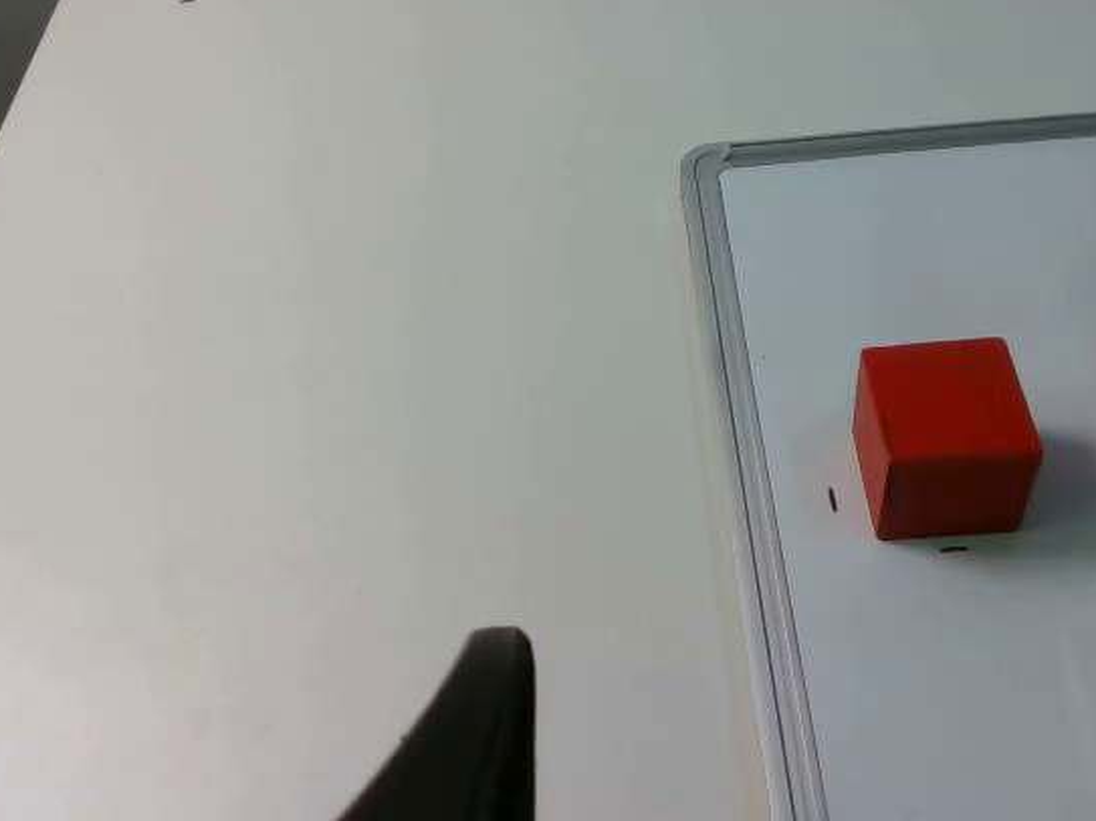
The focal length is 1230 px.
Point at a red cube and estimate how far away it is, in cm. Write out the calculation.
Location: (943, 432)
Endpoints: (940, 341), (955, 536)
Apparent size = sqrt((955 - 940)**2 + (536 - 341)**2) = 196 px
Physical size ~ 6.9 cm
Distance from the camera = focal length * physical size / apparent size = 1230 * 6.9 / 196 = 43.3 cm
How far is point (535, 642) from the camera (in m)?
0.432
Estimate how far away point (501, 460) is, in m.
0.485
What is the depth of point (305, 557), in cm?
46.1
